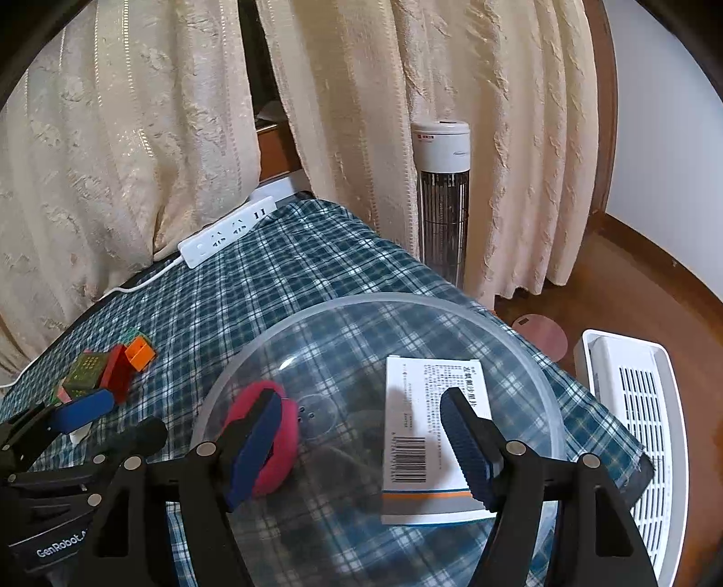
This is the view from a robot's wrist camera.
* **depth gap point column 415, row 129 vs point column 511, row 459:** 15 inches
* **depth at point column 356, row 515:** 5 inches
* **point column 427, row 85 distance from viewpoint:** 19 inches
* **camera depth of point column 214, row 451:** 3 inches
* **point column 415, row 129 to point column 441, row 83 dist:** 11 inches
* **estimated depth of point column 189, row 442:** 7 inches
